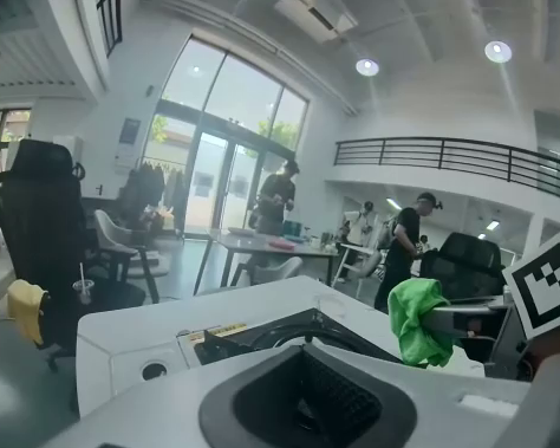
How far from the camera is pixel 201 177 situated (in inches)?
142.01

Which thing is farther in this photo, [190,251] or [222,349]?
[190,251]

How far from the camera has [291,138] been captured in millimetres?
4543

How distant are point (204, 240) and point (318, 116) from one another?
432.4 cm

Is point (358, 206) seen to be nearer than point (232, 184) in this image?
No

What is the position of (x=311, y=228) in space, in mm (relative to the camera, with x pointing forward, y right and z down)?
(5079, 894, 127)

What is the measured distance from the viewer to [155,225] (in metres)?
2.97

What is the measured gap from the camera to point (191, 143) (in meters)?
3.35

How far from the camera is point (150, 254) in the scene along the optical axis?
1.19 m

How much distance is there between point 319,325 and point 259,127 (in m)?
4.54

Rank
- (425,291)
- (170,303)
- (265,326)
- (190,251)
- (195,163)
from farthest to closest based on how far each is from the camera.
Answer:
1. (195,163)
2. (190,251)
3. (170,303)
4. (265,326)
5. (425,291)

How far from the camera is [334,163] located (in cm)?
513.3

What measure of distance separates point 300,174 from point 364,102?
2997 mm

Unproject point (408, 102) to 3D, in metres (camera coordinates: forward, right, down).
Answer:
(3.477, 3.042, -3.204)

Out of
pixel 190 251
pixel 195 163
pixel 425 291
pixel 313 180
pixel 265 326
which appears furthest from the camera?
pixel 313 180

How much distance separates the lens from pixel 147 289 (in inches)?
59.83

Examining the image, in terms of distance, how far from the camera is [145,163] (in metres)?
2.73

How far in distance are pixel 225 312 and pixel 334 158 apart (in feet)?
18.21

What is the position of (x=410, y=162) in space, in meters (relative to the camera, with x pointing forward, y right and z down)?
(3.393, 2.871, -1.501)

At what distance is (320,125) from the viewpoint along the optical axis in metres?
4.72

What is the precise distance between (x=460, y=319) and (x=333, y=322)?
18.6cm

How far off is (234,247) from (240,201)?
3.15m

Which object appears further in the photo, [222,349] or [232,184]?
[232,184]
